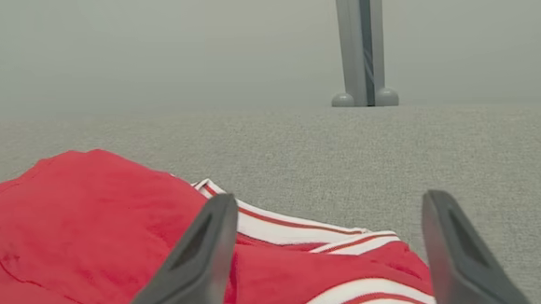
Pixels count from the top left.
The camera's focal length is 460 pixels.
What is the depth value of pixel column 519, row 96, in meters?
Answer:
0.703 meters
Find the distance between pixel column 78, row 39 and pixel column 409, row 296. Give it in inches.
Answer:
30.9 inches
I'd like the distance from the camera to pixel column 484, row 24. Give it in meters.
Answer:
0.657 meters
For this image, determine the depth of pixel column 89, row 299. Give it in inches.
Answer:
9.8 inches
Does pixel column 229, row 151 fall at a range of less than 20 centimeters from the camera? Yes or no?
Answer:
no
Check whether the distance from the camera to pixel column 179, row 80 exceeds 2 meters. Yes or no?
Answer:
no
